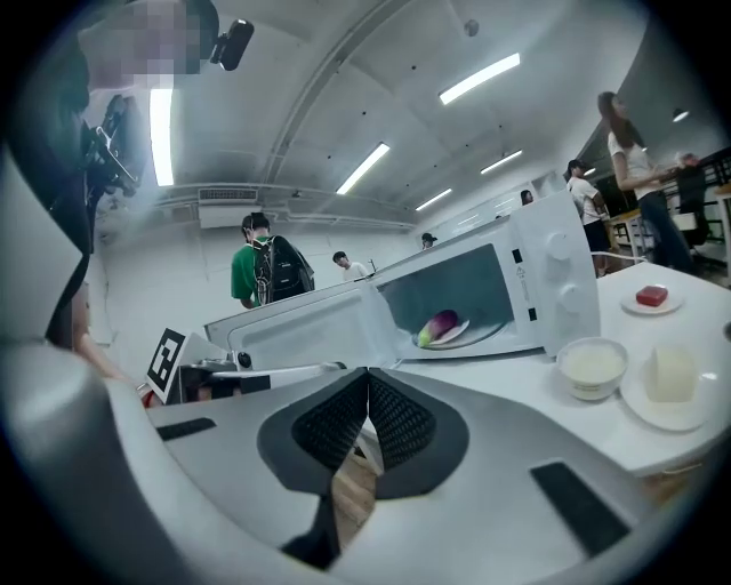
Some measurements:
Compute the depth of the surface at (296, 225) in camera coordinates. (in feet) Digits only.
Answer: 11.3
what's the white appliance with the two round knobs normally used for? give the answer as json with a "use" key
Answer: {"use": "heating or cooking food"}
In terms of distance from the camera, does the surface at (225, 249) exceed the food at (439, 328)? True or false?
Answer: True
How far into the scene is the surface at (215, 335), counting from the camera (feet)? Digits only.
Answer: 0.7
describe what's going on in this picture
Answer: a gripper faces an open white microwave with a purple and green eggplant-like item inside, with dishes on a white table to the right and several people around a bright room.
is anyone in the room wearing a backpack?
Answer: yes, a black one
